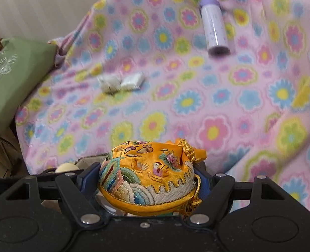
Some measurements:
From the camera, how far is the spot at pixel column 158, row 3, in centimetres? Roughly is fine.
Its depth is about 49 centimetres.
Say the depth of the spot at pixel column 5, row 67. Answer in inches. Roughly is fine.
Maybe 20 inches.
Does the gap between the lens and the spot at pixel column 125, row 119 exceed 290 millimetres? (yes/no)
yes
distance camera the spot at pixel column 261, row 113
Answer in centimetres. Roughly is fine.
About 28 centimetres.
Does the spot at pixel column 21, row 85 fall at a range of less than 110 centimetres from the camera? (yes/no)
yes
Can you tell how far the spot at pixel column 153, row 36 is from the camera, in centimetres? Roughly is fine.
I'd say 54 centimetres.
